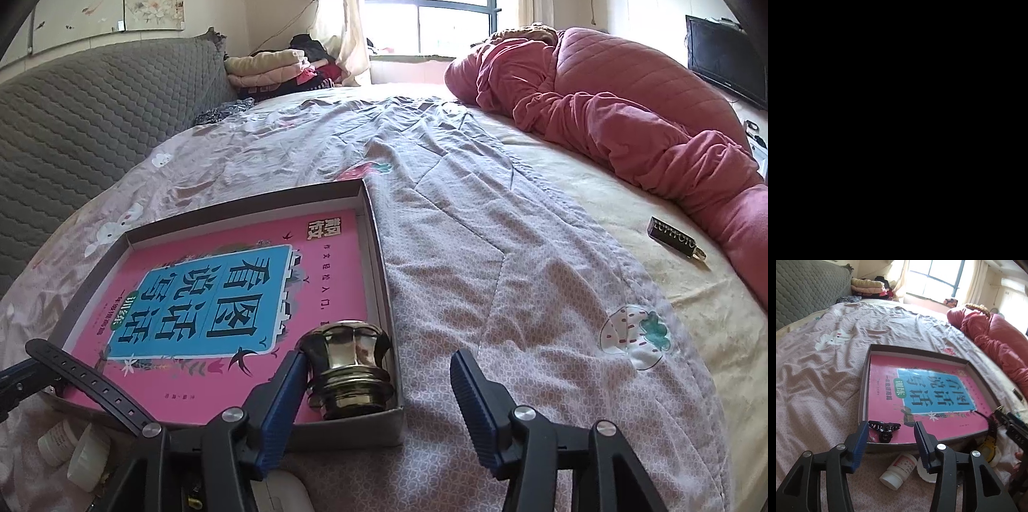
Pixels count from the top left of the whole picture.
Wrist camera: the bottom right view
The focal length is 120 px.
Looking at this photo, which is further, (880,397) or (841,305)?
(841,305)

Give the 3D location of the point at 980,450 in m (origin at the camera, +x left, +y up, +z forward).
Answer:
(-0.142, -0.109, 0.156)

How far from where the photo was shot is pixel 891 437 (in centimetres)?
13.6

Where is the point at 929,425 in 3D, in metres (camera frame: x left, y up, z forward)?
(-0.044, -0.061, 0.174)

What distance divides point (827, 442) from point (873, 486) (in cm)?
7.8

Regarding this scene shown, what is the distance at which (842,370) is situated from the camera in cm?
21.4

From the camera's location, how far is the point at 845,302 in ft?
2.377

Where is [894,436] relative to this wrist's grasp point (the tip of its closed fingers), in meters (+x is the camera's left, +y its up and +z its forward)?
(-0.001, -0.025, 0.022)

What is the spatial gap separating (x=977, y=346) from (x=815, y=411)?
93.0 cm

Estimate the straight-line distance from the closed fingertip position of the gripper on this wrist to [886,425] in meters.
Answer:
0.018

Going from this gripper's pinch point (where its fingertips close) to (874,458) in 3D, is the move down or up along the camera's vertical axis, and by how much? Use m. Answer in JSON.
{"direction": "down", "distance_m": 0.046}

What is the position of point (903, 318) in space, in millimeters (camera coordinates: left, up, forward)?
(-16, 393, 616)

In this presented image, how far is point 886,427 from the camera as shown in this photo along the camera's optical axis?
0.140m

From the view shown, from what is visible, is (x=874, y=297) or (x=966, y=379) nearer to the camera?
(x=966, y=379)

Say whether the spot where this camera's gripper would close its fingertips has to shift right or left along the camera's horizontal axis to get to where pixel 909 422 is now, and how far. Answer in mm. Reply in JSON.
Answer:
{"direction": "right", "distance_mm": 23}

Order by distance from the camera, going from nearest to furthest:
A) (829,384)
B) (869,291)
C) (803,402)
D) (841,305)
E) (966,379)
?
(803,402) → (829,384) → (966,379) → (841,305) → (869,291)

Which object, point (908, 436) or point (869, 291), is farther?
point (869, 291)

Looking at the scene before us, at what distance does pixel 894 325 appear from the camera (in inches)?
19.08

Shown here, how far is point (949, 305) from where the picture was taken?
223.4cm

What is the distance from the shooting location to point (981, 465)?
1.97 inches

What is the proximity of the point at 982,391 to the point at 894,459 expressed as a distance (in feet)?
0.937

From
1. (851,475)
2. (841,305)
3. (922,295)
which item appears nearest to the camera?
(851,475)

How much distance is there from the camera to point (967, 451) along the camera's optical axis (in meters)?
0.147

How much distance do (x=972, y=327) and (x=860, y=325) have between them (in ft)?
2.689

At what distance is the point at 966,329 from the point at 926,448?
3.313 feet

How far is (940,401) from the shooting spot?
8.56 inches

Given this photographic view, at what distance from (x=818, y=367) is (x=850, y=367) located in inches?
2.92
